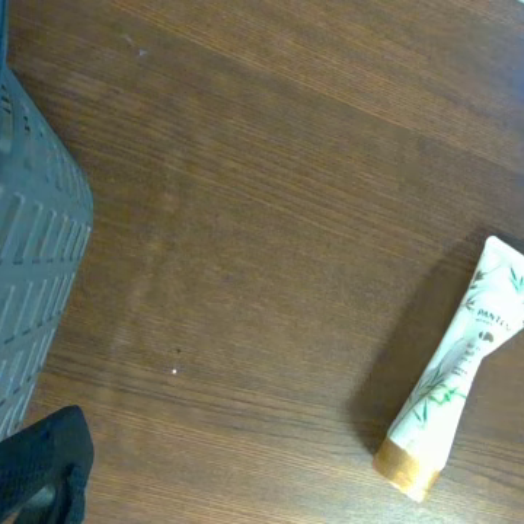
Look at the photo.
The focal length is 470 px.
The off-center distance of the tan cap from the gripper centerline is 6.3cm to the right.
In this image, the depth of the tan cap is roughly 35.1cm.
